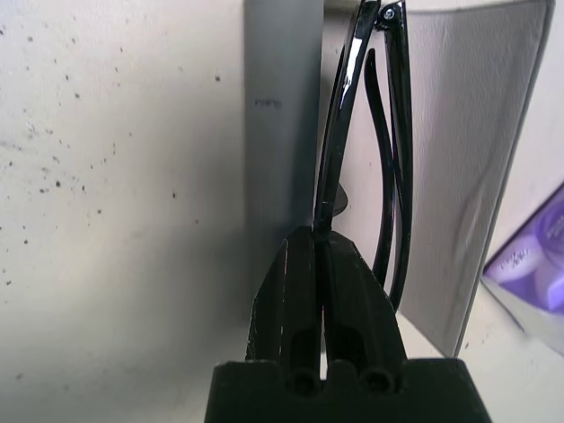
From the viewpoint of this photo, the folded black sunglasses at (340, 122) is 11.2 cm away.
Between the point at (328, 172) and the point at (97, 344), the nearer to the camera turns out to be the point at (328, 172).
Of the two, the point at (359, 309) and the point at (314, 142), the farther is the point at (314, 142).
In camera coordinates, the point at (258, 263) has a depth of 16.1 cm.
In this image, the depth of the point at (433, 120) is roughly 15.6 cm.
